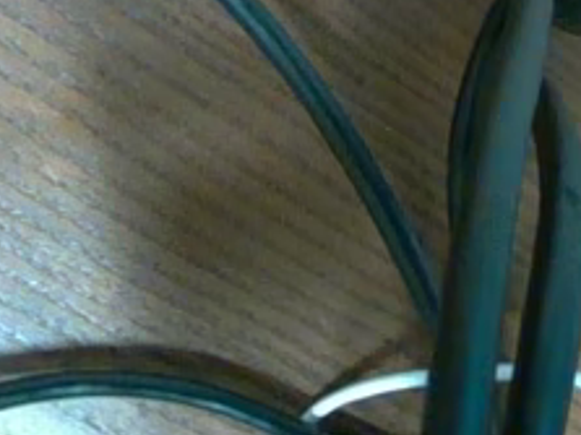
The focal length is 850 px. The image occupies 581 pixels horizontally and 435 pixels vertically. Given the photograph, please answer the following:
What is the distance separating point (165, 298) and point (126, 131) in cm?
2.9

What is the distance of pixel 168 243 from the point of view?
15.2 centimetres

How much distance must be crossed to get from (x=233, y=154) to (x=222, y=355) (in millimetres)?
36

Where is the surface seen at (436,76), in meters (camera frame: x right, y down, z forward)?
(0.028, -0.027, 0.160)

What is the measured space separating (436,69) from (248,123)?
37mm

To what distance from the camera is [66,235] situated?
149mm

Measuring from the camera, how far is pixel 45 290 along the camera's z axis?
14.9 cm

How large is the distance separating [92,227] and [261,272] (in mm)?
30

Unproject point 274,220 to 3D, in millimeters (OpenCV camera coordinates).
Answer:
(-2, 1, 156)

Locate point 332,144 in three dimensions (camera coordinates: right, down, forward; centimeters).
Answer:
(0.8, -1.3, 15.6)

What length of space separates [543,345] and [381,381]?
87 mm

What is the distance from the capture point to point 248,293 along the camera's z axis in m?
0.156

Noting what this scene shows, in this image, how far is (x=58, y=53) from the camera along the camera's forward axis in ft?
0.480

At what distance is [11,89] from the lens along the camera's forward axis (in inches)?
5.72

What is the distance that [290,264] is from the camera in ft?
0.516

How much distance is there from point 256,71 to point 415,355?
62 mm

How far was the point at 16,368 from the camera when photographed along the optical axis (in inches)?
5.87

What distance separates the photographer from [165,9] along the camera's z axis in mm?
149
